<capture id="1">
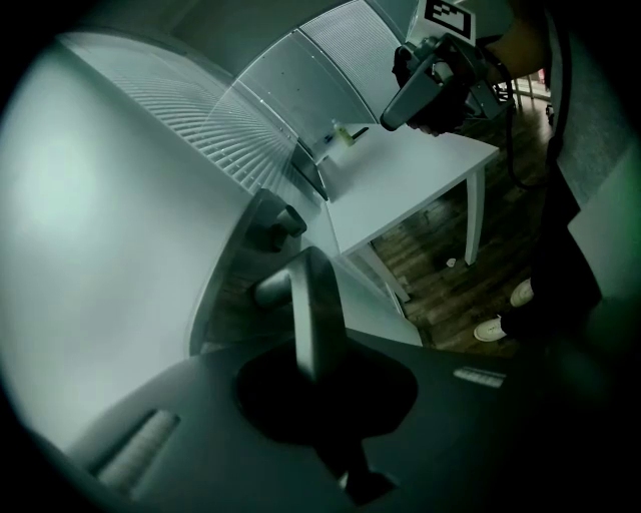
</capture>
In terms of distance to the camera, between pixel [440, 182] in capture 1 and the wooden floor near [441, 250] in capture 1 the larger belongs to the wooden floor near [441, 250] in capture 1.
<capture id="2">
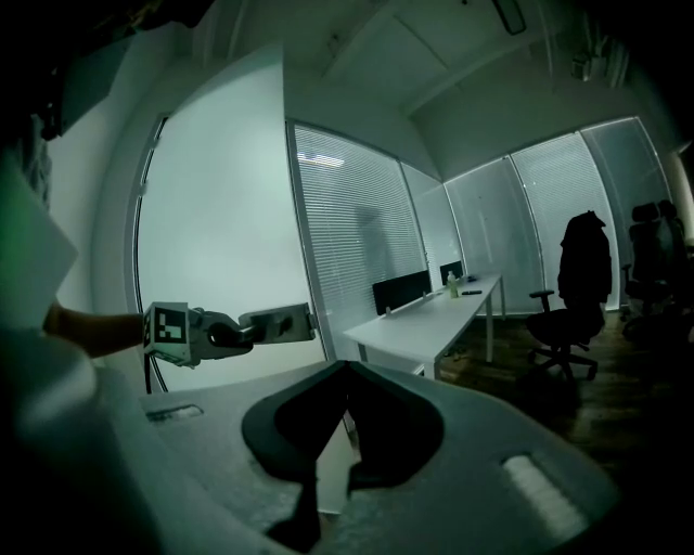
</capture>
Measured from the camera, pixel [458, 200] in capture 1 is 90.8 centimeters away.
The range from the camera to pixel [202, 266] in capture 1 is 13.6 centimeters.
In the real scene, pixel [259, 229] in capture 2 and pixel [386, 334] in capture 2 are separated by 84.9 centimeters, point to point.
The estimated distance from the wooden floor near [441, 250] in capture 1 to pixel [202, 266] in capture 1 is 118.6 centimeters.
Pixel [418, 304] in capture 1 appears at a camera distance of 81.7 centimeters.
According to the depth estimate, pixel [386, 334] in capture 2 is 80.3 centimeters from the camera.
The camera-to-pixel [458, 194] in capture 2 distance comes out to 208.4 centimeters.
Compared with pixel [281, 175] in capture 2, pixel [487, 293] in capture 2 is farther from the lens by 17.5 centimeters.
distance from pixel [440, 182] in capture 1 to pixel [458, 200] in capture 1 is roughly 98.3 centimeters
